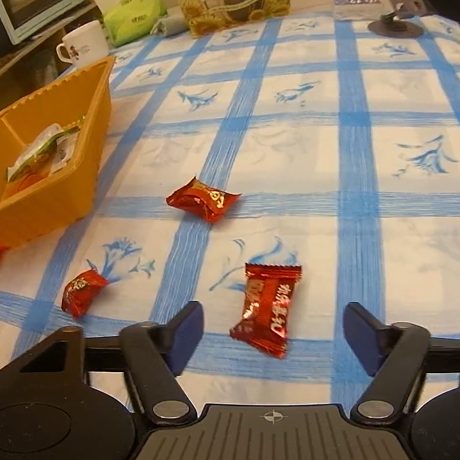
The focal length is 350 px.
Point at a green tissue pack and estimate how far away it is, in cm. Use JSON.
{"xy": [130, 17], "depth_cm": 59.8}
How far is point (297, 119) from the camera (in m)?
0.32
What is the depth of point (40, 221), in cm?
26.1
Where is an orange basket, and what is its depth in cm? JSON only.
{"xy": [39, 201], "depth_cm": 24.0}
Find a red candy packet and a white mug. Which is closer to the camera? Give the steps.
Red candy packet: at (266, 311), depth ≈ 18.6 cm
White mug: at (81, 42), depth ≈ 53.1 cm
Comparison: 18.6 < 53.1
Closer to the camera: red candy packet
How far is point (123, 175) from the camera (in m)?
0.31
